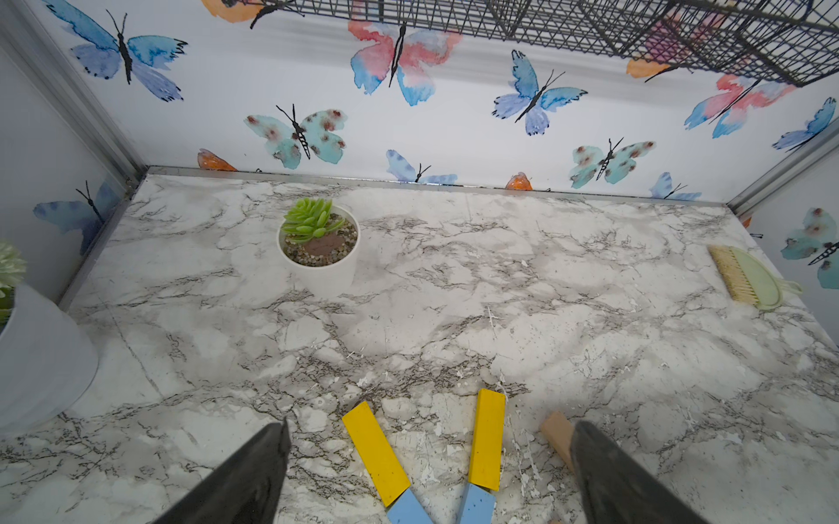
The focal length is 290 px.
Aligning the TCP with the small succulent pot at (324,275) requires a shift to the left.
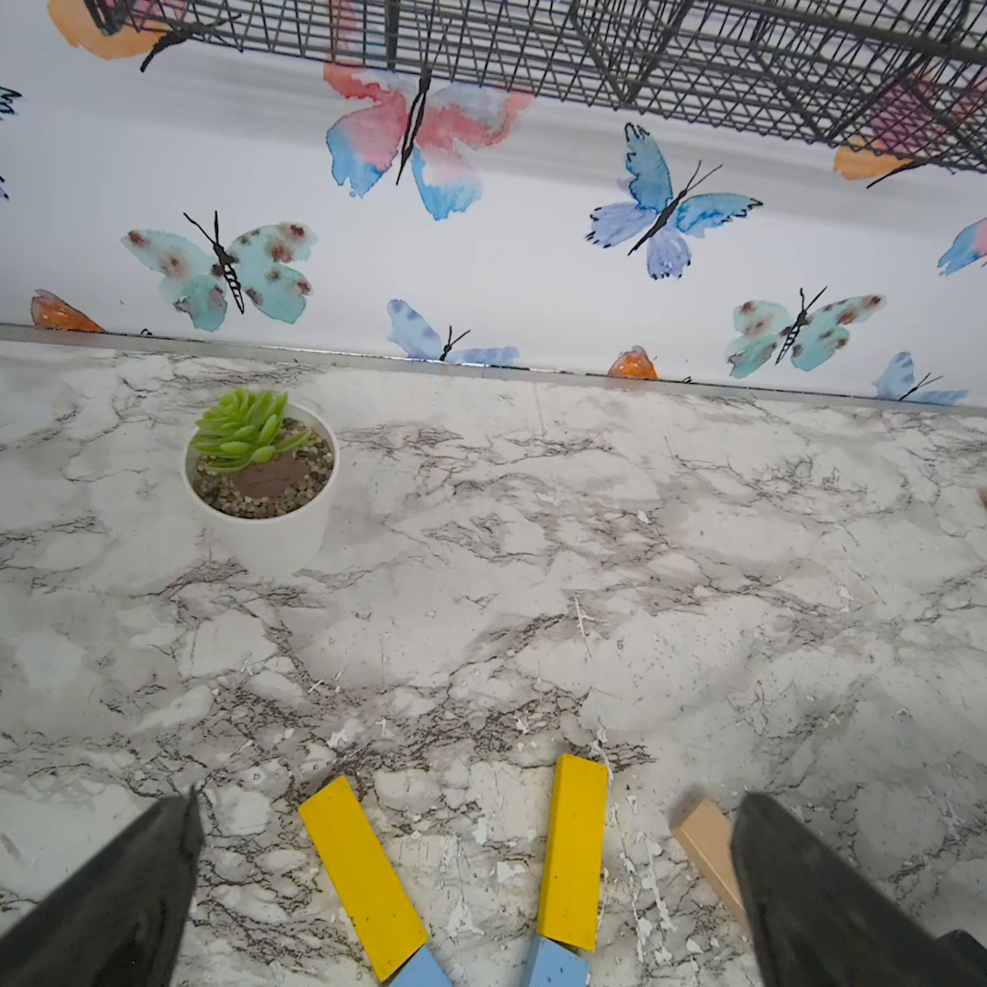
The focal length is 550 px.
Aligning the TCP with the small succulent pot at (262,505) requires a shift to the left.
